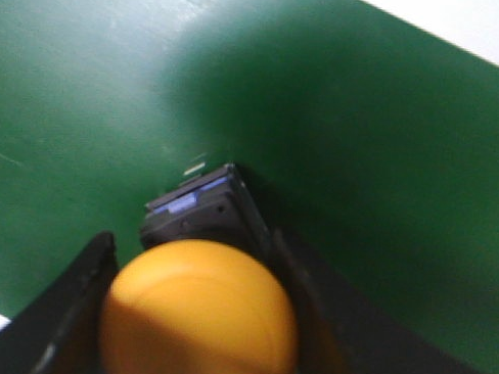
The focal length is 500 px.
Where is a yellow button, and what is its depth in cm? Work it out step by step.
Position in the image: (197, 317)
Edge pixels: (101, 314), (292, 314)
Size in the image = 292 - 101 = 191 px
Real size: about 3.4 cm
Distance from the camera = focal length * real size / size in the image = 500 * 3.4 / 191 = 8.9 cm
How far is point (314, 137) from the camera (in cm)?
16.1
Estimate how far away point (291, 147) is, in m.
0.162
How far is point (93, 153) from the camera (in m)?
0.167
